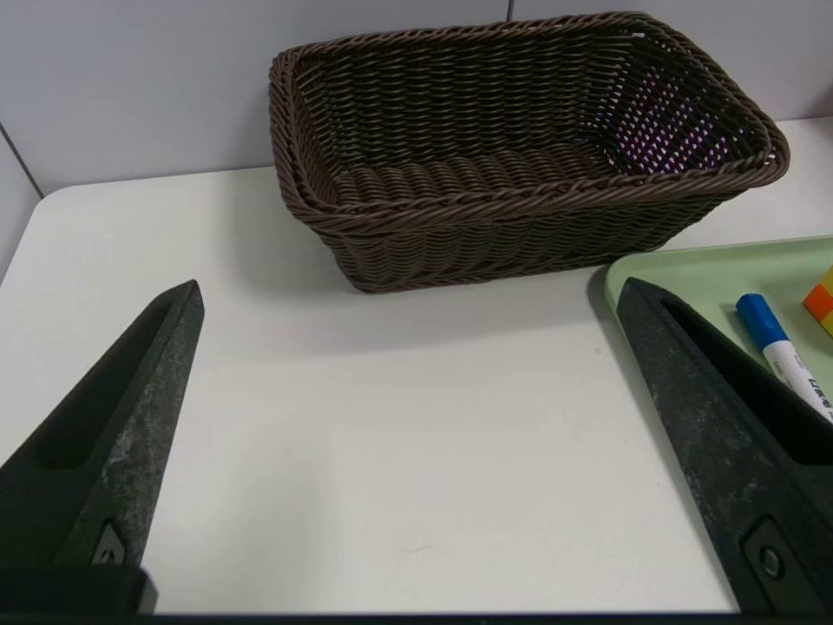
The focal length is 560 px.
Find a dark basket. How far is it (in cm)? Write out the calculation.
Position in the image: (522, 218)
Endpoints: (277, 174), (772, 120)
Apparent span = sqrt((772 - 277)**2 + (174 - 120)**2) = 498 px
Actual span ~ 29.5 cm
Depth = focal length * actual span / apparent span = 560 * 29.5 / 498 = 33.2 cm
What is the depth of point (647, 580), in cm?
26.7
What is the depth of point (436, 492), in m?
0.299
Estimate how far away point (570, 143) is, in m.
0.475
